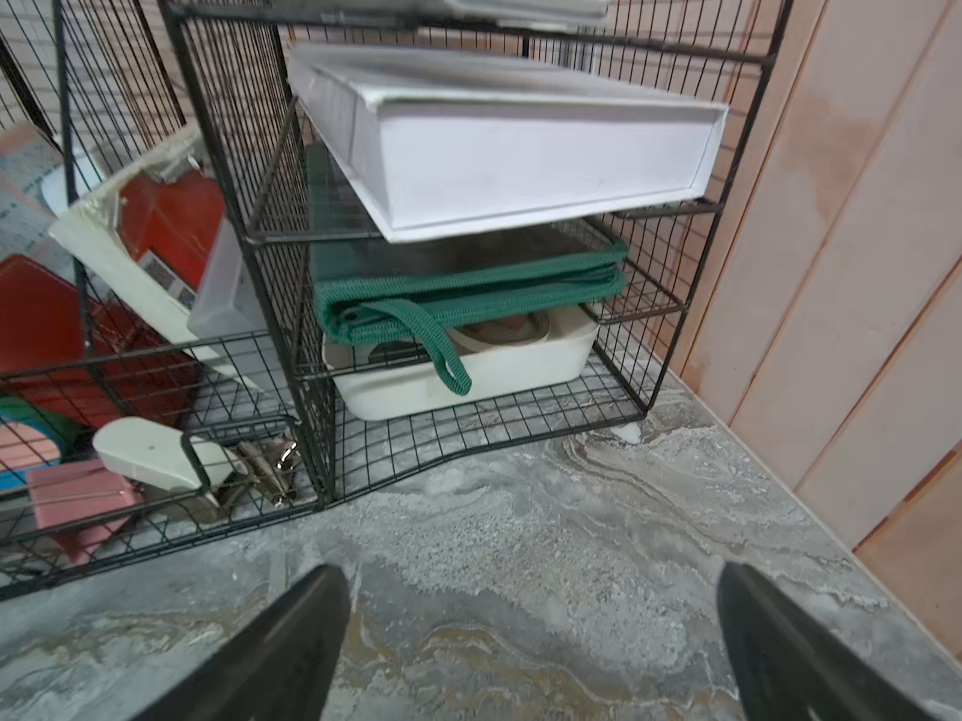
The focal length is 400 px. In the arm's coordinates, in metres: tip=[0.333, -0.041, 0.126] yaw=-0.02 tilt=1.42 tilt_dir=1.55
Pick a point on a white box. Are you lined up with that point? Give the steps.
White box: pixel (512, 142)
Spot straight below the gripper: below the image
Gap right in the image: about -0.014 m
Gap up in the image: about 0.119 m
Image right, in the arm's axes = (cos(yaw), sin(yaw)) = (cos(-0.02), sin(-0.02)) = (1.000, -0.020)
Image up, in the arm's axes = (-sin(yaw), cos(yaw)) = (0.020, 1.000)
Move = gap right * image right + gap up * image up = -0.014 * (1.000, -0.020) + 0.119 * (0.020, 1.000) = (-0.012, 0.119) m
New position = tip + move = (0.333, -0.041) + (-0.012, 0.119) = (0.321, 0.078) m
Distance to move = sqrt((-0.012)^2 + 0.119^2) = 0.120 m
Lined up (within 0.02 m)? 0.120 >= 0.02, so no
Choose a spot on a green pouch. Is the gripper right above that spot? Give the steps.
Green pouch: pixel (470, 286)
Spot straight below the gripper: below the image
Gap right in the image: about -0.039 m
Gap up in the image: about 0.145 m
Image right, in the arm's axes = (cos(yaw), sin(yaw)) = (cos(-0.02), sin(-0.02)) = (1.000, -0.020)
Image up, in the arm's axes = (-sin(yaw), cos(yaw)) = (0.020, 1.000)
Move = gap right * image right + gap up * image up = -0.039 * (1.000, -0.020) + 0.145 * (0.020, 1.000) = (-0.036, 0.146) m
New position = tip + move = (0.333, -0.041) + (-0.036, 0.146) = (0.297, 0.105) m
Distance to move = sqrt((-0.036)^2 + 0.146^2) = 0.150 m
Lined up (within 0.02 m)? 0.150 >= 0.02, so no
